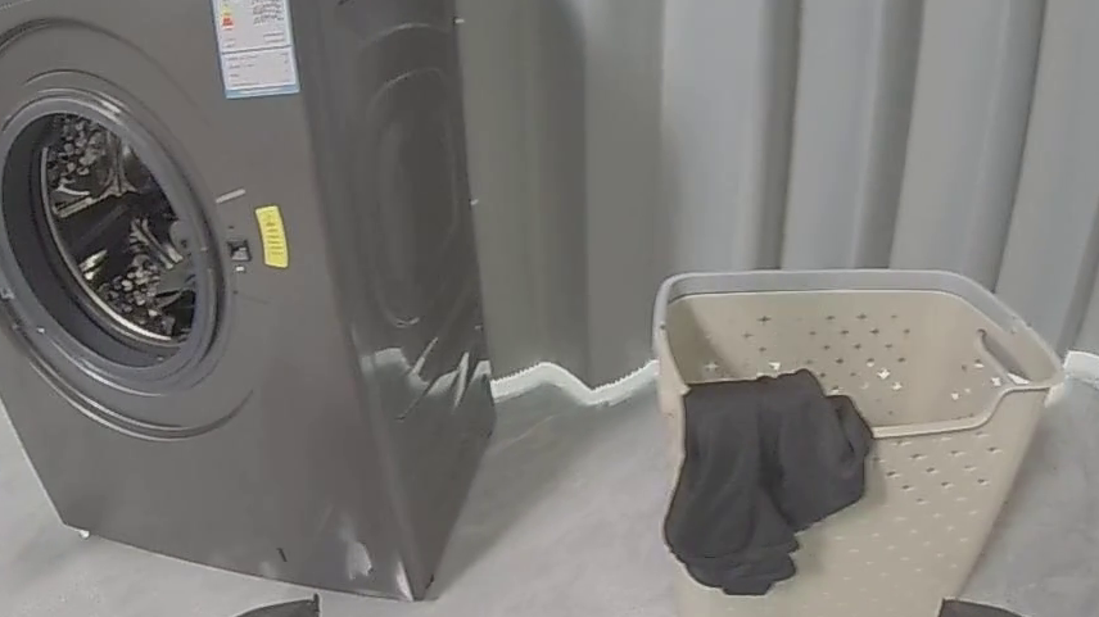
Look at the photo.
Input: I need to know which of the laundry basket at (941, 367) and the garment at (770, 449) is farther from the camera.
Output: the laundry basket
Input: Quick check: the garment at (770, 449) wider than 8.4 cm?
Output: yes
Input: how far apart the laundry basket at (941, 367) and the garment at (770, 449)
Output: 37.3 cm
